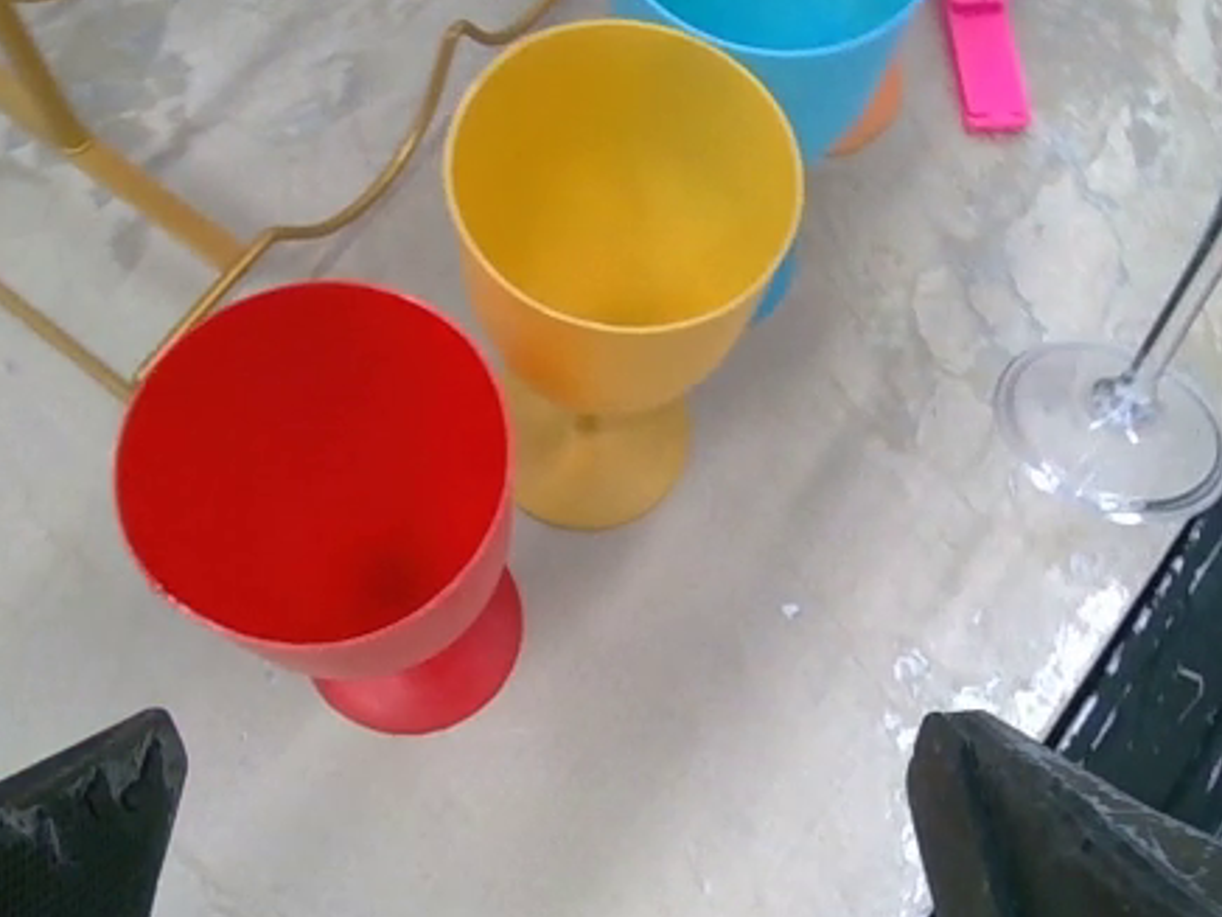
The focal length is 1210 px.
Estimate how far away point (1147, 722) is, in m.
0.416
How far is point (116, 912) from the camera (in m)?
0.128
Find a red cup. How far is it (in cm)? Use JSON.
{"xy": [315, 475], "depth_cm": 31.5}
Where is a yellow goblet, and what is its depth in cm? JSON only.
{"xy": [620, 147], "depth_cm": 32.4}
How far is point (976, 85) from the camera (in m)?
0.480
